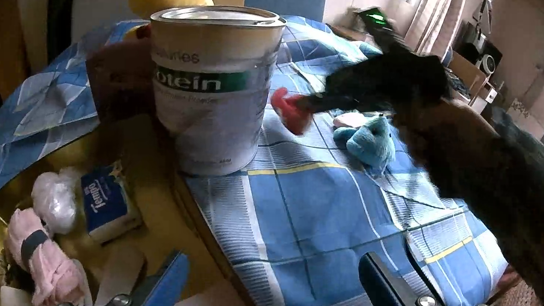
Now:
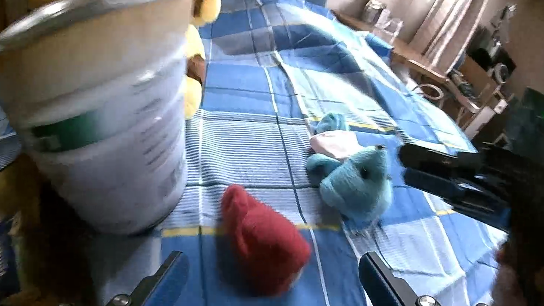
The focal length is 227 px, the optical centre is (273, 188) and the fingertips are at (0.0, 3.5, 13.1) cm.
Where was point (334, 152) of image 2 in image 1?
[352, 124]
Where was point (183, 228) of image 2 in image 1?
[263, 170]
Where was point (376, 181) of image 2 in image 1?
[383, 136]
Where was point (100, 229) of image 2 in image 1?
[196, 170]
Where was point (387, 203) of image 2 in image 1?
[392, 152]
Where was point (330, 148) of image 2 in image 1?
[348, 123]
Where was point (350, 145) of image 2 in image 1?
[361, 120]
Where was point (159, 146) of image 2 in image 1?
[263, 105]
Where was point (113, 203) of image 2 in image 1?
[229, 140]
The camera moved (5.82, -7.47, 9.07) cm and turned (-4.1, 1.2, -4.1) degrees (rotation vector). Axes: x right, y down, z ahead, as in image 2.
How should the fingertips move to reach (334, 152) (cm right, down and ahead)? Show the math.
Same point in image 1: (352, 124)
Lens distortion: too large to triangulate
Depth by eye ~ 22.9 cm
Right of the camera ~ 6.5 cm
Down from the camera ~ -3.8 cm
From the fingertips = (right, down, depth) - fingertips = (6.5, -3.8, 22.9) - (0.0, 3.5, 13.1) = (6.5, -7.3, 9.8) cm
Would closing now pinch that exact spot? no
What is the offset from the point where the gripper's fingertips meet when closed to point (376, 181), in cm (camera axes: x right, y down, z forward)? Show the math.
Same point in image 1: (383, 136)
Lens distortion: too large to triangulate
Depth by eye ~ 18.9 cm
Right of the camera ~ 9.3 cm
Down from the camera ~ -0.7 cm
From the fingertips = (right, down, depth) - fingertips = (9.3, -0.7, 18.9) - (0.0, 3.5, 13.1) = (9.3, -4.2, 5.8) cm
Would closing now pinch that exact spot? no
